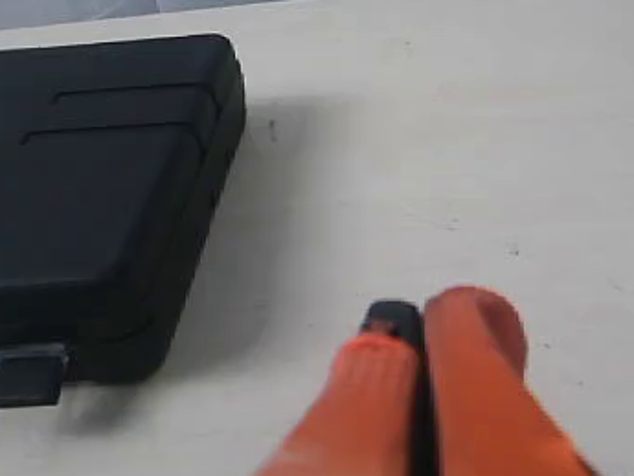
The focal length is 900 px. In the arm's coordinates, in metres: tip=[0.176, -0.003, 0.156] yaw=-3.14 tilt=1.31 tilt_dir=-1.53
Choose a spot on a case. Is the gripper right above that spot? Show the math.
Case: at (26, 197)
Spot straight below the gripper: below the image
Error right in the image: about -0.185 m
Error up in the image: about 0.218 m
Image right, in the arm's axes = (cos(yaw), sin(yaw)) = (cos(-3.14), sin(-3.14)) = (-1.000, -0.002)
Image up, in the arm's axes = (-sin(yaw), cos(yaw)) = (0.002, -1.000)
Move = error right * image right + error up * image up = -0.185 * (-1.000, -0.002) + 0.218 * (0.002, -1.000) = (0.185, -0.218) m
Target = tip + move = (0.176, -0.003) + (0.185, -0.218) = (0.361, -0.221) m
Length of the move = sqrt(0.185^2 + (-0.218)^2) = 0.286 m
Lined up (within 0.02 m)? 0.286 >= 0.02, so no
